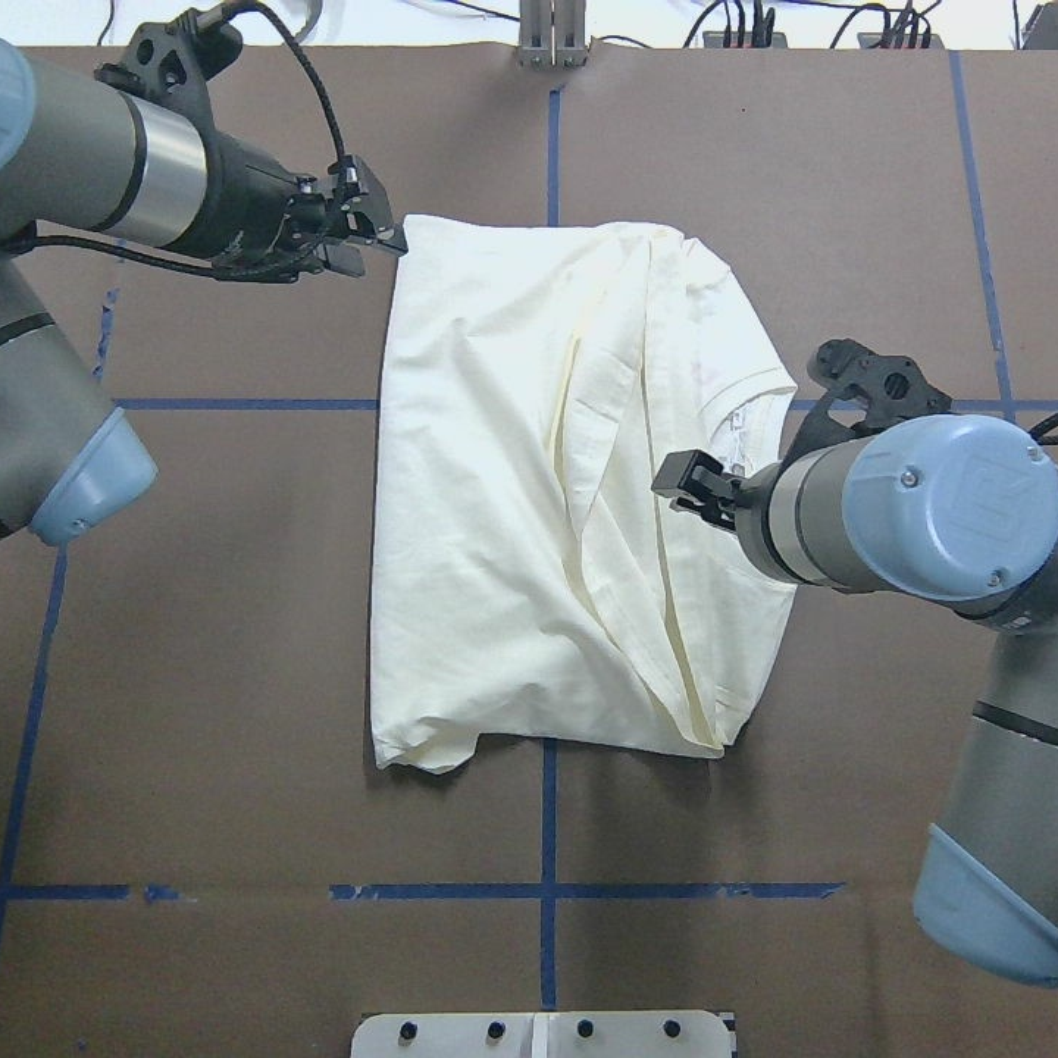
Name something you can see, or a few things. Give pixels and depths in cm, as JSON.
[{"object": "aluminium frame post", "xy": [551, 33], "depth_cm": 99.1}]
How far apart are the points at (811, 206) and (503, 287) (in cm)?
30.9
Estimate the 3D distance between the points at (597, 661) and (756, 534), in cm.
25.1
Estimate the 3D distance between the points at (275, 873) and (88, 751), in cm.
17.6
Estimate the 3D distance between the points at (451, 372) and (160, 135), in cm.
38.0
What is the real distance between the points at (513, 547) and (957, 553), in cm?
45.8
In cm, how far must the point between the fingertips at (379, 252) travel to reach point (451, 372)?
16.7
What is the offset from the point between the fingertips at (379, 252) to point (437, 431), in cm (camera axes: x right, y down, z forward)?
2.5, 11.9, 12.1
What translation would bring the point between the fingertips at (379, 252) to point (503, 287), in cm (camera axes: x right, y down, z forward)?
7.8, -1.3, 16.3
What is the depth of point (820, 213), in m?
0.97
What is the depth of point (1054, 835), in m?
0.44
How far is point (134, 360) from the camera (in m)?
0.91
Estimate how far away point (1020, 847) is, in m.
0.45
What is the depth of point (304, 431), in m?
0.89
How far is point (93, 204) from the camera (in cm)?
52.2
